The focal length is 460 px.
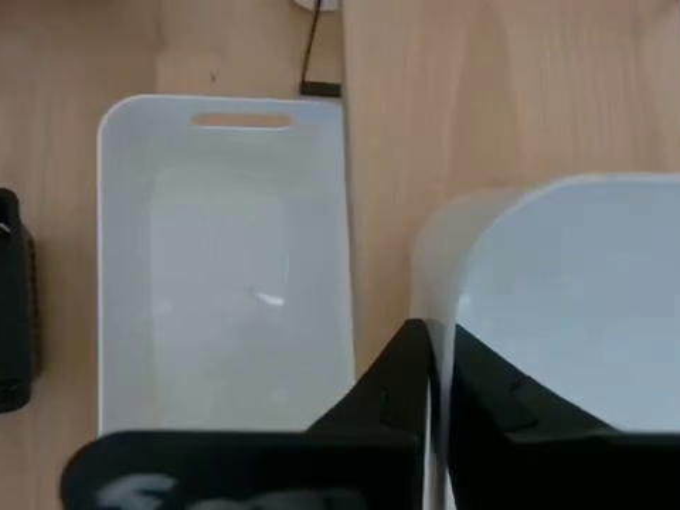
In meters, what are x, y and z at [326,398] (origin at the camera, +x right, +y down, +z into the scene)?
(-0.008, 0.099, 0.315)

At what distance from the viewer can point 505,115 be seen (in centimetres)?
20.7

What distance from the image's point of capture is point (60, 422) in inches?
11.23

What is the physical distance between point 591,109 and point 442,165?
0.090m

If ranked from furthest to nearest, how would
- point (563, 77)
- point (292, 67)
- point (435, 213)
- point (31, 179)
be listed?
point (292, 67)
point (31, 179)
point (563, 77)
point (435, 213)

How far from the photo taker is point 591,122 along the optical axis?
0.216m

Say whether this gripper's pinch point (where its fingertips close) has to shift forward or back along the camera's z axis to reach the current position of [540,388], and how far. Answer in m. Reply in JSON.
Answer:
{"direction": "back", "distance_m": 0.041}

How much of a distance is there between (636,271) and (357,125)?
4.68 inches

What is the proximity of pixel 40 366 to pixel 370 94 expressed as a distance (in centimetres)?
25.1

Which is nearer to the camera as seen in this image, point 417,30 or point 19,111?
point 417,30

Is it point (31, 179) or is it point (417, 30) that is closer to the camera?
point (417, 30)

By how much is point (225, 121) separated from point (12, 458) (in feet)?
0.802

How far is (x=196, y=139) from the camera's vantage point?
0.329 m

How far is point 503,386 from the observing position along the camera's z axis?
0.224 ft

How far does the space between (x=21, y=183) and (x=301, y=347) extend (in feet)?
0.668

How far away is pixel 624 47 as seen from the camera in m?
0.229

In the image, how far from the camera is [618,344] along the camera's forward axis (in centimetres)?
14.0

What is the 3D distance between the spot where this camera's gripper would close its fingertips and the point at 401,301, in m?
0.071

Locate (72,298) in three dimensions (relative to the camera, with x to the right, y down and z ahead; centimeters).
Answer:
(-16.4, 2.7, 29.8)

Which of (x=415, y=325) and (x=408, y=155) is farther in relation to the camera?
(x=408, y=155)

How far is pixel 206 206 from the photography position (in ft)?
1.059

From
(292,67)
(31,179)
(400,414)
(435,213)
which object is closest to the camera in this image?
(400,414)

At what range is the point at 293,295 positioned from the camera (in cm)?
32.4

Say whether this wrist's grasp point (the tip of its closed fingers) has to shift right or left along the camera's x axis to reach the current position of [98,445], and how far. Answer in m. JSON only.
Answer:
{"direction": "left", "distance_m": 0.039}

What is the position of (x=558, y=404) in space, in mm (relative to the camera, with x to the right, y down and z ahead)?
(31, 21, 62)

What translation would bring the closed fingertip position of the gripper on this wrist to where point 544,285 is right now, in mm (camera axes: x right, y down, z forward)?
(42, -10, 28)

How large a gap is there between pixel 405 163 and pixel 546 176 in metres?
0.069
